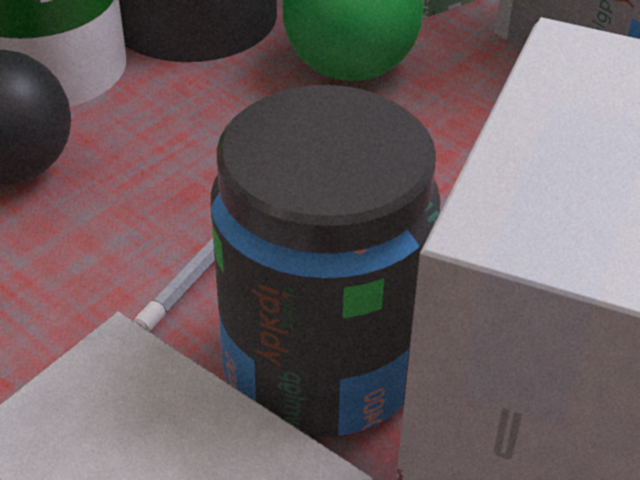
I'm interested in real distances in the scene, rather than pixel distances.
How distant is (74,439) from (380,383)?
100 millimetres

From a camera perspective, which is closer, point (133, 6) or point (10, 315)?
point (10, 315)

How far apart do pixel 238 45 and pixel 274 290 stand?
0.246 meters

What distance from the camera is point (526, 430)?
0.248 metres

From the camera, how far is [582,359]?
0.226 metres

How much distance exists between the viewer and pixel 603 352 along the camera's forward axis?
223 millimetres

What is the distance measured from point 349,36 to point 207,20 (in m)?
0.079

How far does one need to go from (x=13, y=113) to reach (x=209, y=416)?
16.0 centimetres

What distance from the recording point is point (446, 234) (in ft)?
0.748

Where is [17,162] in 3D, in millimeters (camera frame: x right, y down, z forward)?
(-123, -32, 443)

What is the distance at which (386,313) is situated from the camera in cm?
33.5

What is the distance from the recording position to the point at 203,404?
13.98 inches

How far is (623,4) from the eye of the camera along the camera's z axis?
488 millimetres

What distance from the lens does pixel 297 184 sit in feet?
1.037

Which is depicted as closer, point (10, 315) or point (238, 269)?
point (238, 269)

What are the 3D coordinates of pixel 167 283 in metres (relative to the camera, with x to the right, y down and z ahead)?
(-0.060, 0.017, 0.430)

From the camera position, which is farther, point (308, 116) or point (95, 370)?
point (95, 370)
